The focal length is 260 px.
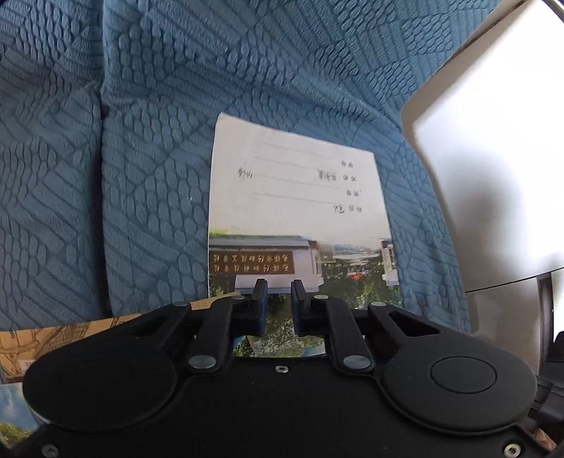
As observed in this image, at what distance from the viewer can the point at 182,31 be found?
138 mm

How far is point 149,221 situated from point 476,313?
1.455 ft

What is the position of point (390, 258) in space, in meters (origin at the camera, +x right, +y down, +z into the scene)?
(0.103, 0.034, 0.233)

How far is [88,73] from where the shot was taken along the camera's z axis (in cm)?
15.3

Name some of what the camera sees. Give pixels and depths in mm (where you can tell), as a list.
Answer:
- blue textured cover (140, 140): 177 mm
- booklet (300, 211): 208 mm
- tan printed card (53, 338)

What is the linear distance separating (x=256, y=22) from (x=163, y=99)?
98 mm

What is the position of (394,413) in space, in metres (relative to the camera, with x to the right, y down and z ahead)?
(0.023, 0.040, 0.041)

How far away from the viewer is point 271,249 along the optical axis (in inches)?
7.48

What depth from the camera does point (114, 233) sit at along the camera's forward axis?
0.153m

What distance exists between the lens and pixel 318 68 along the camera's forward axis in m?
0.209

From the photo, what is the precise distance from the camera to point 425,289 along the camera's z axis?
24.2cm

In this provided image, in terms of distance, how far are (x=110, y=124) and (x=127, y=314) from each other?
0.482 feet

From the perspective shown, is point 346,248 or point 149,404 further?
point 346,248

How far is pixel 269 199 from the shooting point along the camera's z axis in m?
0.201

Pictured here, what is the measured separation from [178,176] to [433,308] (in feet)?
0.905

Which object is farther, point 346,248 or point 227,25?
point 346,248

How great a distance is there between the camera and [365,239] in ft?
0.741

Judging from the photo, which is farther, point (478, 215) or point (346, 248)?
point (478, 215)
